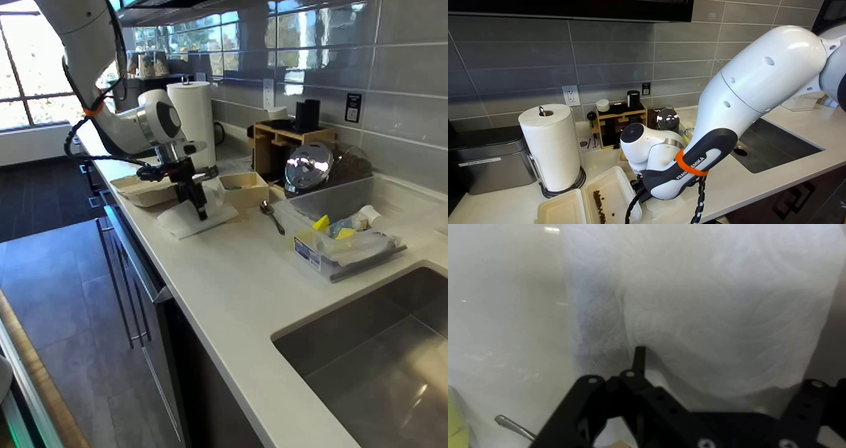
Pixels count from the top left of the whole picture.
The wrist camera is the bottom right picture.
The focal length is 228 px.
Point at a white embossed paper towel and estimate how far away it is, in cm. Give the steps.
Location: (712, 301)
Edge pixels: (570, 320), (826, 320)
Size in pixels = 826 − 570 = 256 px
True size ≈ 16.4 cm
Depth = focal length × true size / size in pixels = 228 × 16.4 / 256 = 14.6 cm
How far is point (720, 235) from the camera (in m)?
0.120
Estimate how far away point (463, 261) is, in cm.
17.9
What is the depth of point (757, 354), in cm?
14.3
